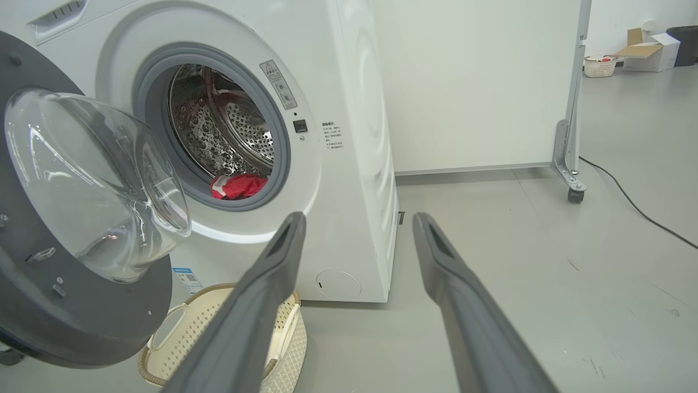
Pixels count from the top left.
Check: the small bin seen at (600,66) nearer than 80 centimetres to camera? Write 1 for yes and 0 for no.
0

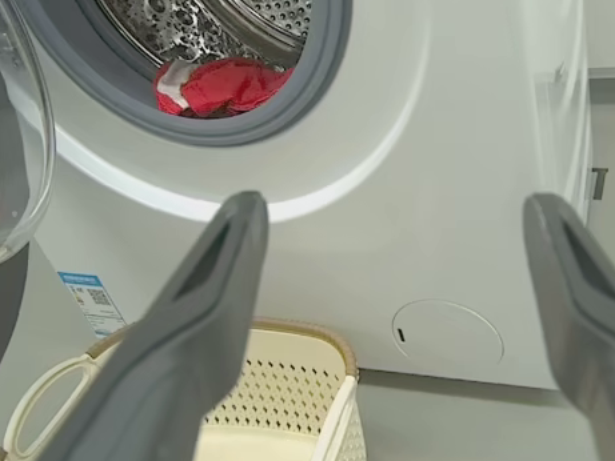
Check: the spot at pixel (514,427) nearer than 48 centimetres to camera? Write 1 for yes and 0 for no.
0

